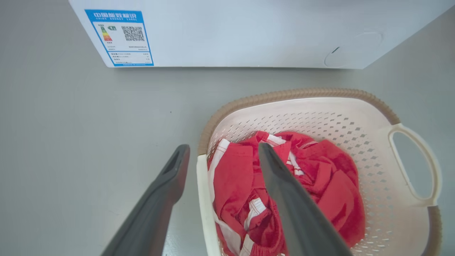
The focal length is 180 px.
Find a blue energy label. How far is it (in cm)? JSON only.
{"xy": [119, 37], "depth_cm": 28.4}
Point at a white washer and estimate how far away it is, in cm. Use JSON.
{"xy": [249, 32], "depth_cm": 32.2}
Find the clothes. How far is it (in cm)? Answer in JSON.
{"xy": [320, 170], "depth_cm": 29.8}
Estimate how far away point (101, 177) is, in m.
0.288
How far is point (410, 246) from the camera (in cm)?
22.7
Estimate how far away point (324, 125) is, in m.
0.327
